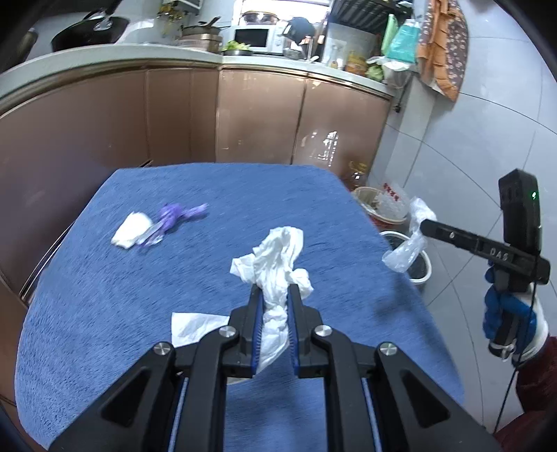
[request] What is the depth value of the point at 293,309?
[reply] Maybe 9.2 centimetres.
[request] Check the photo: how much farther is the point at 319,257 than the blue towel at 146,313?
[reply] Just about 10.5 centimetres.
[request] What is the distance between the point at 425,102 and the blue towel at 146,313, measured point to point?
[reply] I get 116.9 centimetres.
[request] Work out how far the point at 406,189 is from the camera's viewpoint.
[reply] Close to 93.3 centimetres.
